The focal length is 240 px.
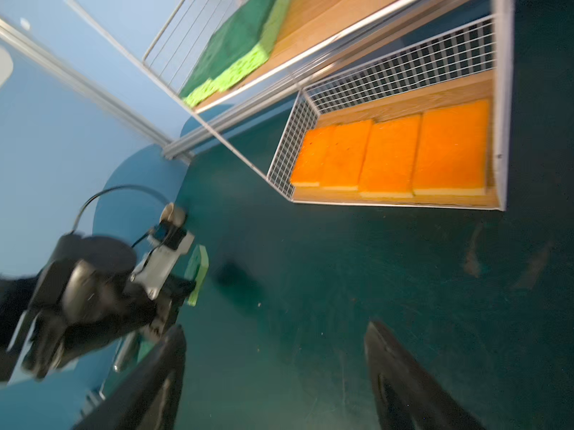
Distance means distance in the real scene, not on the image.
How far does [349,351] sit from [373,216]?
6.77 inches

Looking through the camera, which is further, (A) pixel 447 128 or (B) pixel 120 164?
(B) pixel 120 164

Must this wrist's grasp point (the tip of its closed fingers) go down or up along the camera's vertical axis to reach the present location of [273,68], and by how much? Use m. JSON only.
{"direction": "up", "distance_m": 0.164}

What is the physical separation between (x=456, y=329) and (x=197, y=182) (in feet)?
2.396

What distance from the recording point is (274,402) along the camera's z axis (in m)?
0.341

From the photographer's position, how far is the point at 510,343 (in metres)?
0.241

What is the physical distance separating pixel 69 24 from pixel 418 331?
3.022 ft

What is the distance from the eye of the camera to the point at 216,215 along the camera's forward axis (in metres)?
0.628

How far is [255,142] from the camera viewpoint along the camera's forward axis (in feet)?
2.170

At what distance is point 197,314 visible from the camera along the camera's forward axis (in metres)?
0.509

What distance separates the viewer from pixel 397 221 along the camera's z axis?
1.125 feet

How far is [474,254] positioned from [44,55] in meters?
1.035

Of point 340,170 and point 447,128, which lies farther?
point 340,170

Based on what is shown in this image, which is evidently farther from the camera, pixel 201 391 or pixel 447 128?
pixel 201 391

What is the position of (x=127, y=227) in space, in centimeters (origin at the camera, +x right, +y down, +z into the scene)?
(-52.0, 3.5, 74.5)

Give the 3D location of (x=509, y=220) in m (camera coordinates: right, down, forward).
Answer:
(0.234, 0.005, 0.276)

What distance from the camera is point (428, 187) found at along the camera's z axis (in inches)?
12.11

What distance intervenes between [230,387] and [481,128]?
0.488 meters

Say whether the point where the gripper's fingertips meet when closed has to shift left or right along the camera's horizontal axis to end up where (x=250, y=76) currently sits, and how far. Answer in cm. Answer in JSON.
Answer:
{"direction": "left", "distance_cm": 2.9}

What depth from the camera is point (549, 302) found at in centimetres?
23.8

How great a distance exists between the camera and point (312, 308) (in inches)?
14.32

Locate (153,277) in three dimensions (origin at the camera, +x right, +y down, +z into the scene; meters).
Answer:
(-0.181, 0.078, 0.314)

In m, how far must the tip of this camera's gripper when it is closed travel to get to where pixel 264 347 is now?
0.322

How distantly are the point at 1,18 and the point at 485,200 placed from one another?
1.078 metres

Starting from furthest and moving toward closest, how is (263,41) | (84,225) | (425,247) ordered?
(84,225)
(425,247)
(263,41)

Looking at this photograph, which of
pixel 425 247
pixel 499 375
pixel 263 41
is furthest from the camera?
pixel 425 247

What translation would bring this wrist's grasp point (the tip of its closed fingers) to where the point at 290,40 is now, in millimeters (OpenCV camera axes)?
(9, -180, 95)
